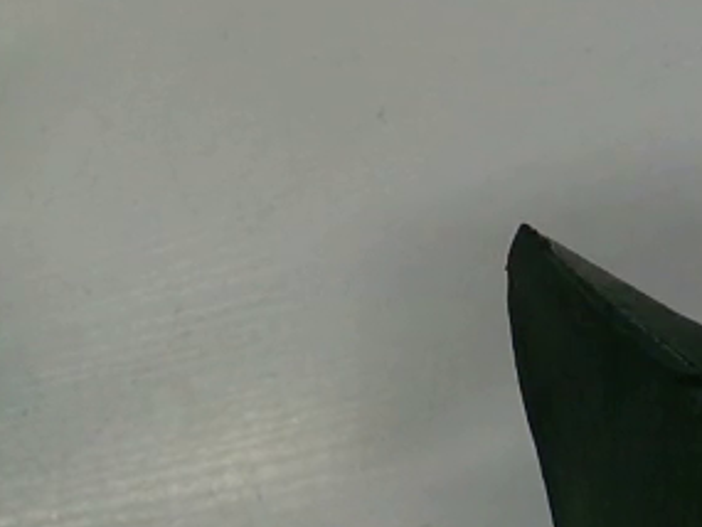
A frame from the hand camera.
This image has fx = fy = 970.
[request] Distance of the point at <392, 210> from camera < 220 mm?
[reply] No
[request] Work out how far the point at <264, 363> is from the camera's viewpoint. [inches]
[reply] Approximately 12 in
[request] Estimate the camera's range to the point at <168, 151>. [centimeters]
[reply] Approximately 34 cm
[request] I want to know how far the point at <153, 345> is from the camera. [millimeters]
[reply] Approximately 317 mm
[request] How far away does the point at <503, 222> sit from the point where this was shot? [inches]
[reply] Approximately 12 in
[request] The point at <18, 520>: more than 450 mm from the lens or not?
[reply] No
